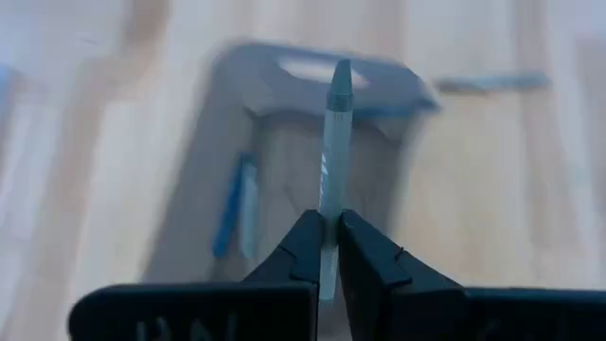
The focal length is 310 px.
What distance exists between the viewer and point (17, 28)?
1.071 feet

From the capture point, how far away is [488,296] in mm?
35

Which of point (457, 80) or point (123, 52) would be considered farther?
point (123, 52)

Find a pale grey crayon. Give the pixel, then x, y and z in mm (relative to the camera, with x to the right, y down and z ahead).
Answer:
[333, 155], at (9, -6, 98)

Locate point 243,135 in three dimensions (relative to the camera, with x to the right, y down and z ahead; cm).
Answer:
(-5.5, -3.3, 27.4)

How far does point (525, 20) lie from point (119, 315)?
35.1 centimetres

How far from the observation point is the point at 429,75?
267 mm

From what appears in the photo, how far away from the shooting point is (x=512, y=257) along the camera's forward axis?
0.232 meters

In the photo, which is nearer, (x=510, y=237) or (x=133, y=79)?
(x=510, y=237)

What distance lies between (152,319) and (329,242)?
6.9cm

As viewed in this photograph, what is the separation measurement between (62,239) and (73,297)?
0.174ft

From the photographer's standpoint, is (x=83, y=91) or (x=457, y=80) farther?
(x=83, y=91)

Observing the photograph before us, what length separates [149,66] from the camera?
299mm

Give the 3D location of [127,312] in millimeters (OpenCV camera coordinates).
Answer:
(-21, 16, 35)

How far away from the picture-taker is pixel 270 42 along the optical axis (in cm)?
29.0

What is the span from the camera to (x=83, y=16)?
32.1 cm

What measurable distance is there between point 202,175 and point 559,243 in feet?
0.954

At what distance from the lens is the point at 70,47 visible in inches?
12.38
